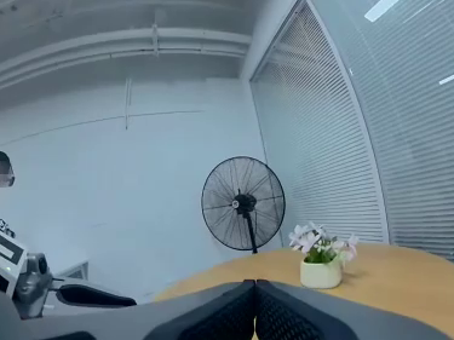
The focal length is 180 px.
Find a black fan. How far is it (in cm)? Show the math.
Location: (242, 201)
Edge pixels: (212, 172), (274, 234)
Span in pixels = sqrt((274 - 212)^2 + (234 - 172)^2) = 88 px
Real span ≈ 73.1 cm
Depth = focal length * real span / span in pixels = 180 * 73.1 / 88 = 149.5 cm
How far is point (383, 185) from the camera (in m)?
0.758
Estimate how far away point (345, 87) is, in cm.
84.9
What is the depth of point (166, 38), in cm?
141.1
